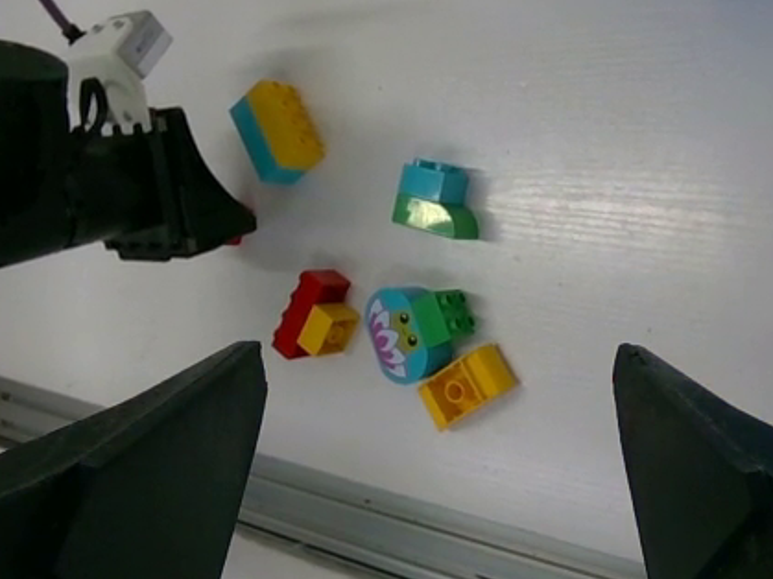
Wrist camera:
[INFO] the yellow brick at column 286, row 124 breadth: 4 centimetres
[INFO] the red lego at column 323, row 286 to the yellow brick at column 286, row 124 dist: 12 centimetres
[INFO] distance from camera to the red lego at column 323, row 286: 49 centimetres
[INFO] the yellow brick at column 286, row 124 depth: 51 centimetres
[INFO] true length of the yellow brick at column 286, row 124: 7 centimetres
